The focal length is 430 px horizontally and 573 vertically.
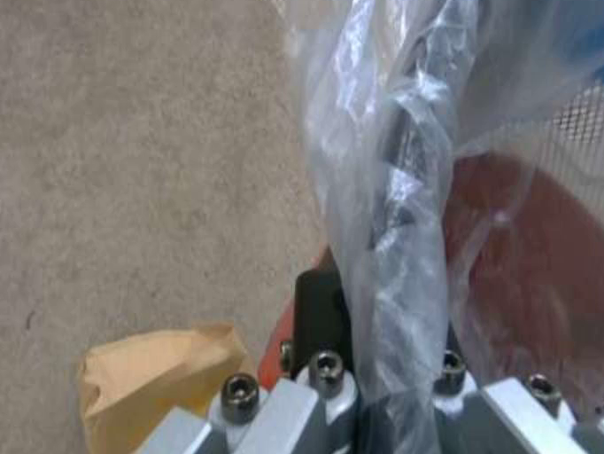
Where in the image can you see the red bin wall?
(549, 272)

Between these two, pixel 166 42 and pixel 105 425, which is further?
pixel 166 42

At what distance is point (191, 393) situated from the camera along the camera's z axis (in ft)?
1.239

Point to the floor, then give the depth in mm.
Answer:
(71, 121), 512 mm

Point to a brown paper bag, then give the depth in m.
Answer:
[151,383], 0.365 m

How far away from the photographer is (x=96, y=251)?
0.472 m

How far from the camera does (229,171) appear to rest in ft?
1.806

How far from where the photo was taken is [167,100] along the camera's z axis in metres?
0.558

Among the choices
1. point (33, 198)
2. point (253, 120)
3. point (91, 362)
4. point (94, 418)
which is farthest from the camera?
point (253, 120)

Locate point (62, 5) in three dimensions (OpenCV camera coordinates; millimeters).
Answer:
(-296, -204, 558)

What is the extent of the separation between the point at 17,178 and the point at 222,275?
0.749ft

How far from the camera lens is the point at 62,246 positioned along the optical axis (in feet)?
1.523

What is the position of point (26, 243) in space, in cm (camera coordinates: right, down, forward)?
(-28.3, 1.3, 45.4)

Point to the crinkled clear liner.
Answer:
[398,238]

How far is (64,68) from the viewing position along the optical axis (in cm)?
53.1

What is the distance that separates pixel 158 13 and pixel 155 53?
5.1 cm

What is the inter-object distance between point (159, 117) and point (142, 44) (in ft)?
0.275

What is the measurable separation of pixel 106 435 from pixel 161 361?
0.061m

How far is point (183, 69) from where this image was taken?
0.581 m

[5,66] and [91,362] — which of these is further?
[5,66]

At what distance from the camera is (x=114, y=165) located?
20.10 inches
